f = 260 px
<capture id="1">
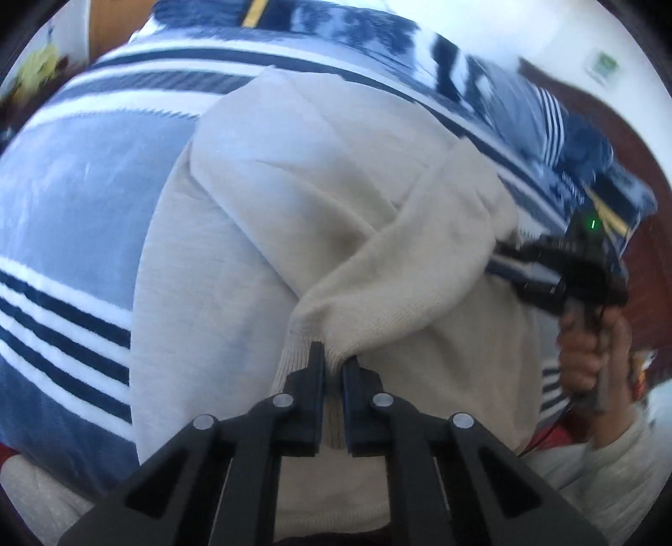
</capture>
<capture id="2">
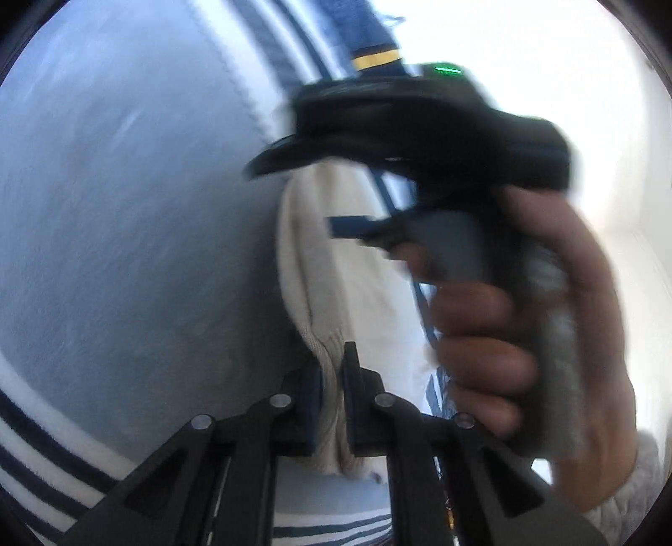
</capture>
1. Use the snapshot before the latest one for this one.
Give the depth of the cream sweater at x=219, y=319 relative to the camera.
0.155 metres
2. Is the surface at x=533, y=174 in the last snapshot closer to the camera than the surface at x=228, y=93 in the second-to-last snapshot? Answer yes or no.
yes
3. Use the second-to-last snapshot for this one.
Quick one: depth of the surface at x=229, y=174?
0.199 metres
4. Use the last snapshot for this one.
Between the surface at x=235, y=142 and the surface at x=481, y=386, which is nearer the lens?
the surface at x=481, y=386
